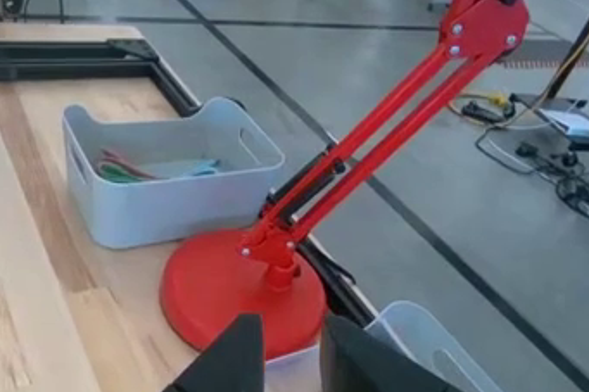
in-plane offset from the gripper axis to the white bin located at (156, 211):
9 cm left and 10 cm down
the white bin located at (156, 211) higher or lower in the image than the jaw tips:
higher
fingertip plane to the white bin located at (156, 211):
39 cm
